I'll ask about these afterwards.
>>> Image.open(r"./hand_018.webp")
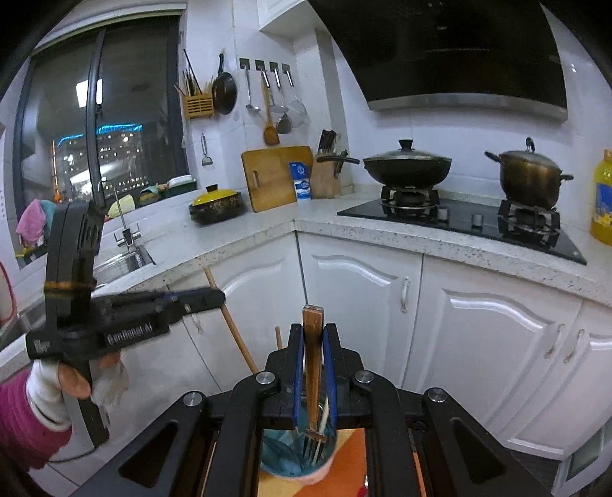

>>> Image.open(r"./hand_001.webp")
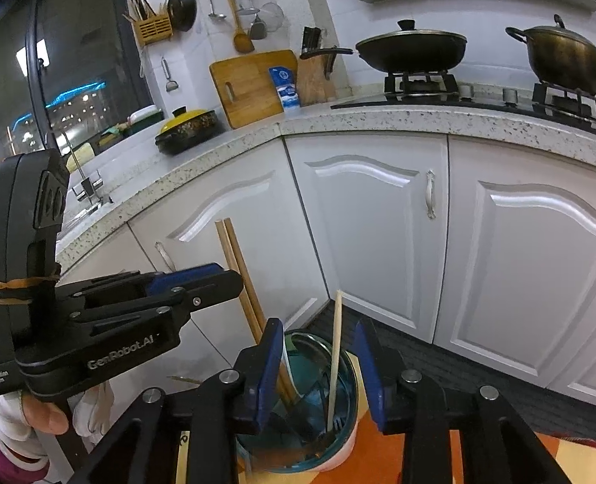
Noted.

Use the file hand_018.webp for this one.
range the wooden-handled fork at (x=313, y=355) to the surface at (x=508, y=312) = 54 cm.
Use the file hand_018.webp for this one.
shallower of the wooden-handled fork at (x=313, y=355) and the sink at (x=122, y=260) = The wooden-handled fork.
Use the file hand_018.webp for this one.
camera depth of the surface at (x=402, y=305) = 60 cm.
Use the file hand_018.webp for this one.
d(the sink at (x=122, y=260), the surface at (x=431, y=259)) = 106 cm.
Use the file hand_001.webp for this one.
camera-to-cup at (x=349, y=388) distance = 17 cm.
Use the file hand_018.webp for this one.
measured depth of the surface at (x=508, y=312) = 39 cm.
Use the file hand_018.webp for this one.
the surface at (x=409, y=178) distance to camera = 66 cm.
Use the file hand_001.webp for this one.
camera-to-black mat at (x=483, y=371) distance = 61 cm.
